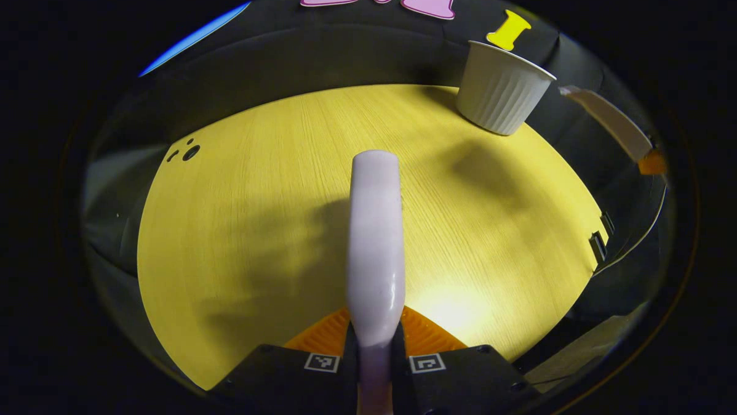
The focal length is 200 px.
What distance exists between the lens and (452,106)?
1.163ft

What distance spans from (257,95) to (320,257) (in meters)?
0.40

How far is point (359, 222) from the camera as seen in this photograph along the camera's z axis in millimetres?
108

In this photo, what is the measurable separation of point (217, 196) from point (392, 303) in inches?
11.10

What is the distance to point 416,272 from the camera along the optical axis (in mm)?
183

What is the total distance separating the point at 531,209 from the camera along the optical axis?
22.5 centimetres

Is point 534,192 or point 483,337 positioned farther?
point 534,192

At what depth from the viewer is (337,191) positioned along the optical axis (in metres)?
0.23

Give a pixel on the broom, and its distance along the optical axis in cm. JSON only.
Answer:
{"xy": [376, 237], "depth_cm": 10.2}

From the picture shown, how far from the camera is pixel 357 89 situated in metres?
0.37

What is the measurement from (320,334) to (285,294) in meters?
0.10

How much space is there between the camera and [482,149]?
28.2cm

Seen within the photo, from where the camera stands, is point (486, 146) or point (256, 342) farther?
point (486, 146)

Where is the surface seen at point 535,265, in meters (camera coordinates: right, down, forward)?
(0.224, 0.085, 0.181)

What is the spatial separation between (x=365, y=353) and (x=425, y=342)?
0.03m

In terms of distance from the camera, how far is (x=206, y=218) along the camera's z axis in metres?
0.21

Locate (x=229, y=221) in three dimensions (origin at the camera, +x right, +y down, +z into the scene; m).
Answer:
(-0.180, 0.019, 0.208)

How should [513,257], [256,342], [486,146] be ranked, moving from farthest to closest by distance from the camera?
[486,146]
[513,257]
[256,342]
